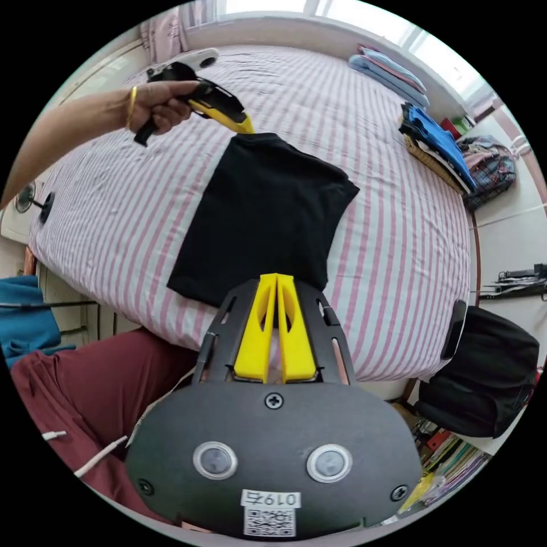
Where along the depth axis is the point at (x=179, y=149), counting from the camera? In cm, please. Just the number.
29.2

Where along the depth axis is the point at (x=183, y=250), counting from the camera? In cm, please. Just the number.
25.4

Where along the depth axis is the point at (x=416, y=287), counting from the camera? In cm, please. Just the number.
30.4

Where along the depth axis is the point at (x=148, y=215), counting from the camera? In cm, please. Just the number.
27.8

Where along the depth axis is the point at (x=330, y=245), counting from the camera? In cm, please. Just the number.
28.1

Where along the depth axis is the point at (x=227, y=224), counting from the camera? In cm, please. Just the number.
27.2

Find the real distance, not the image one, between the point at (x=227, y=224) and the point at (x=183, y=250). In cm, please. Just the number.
9.2

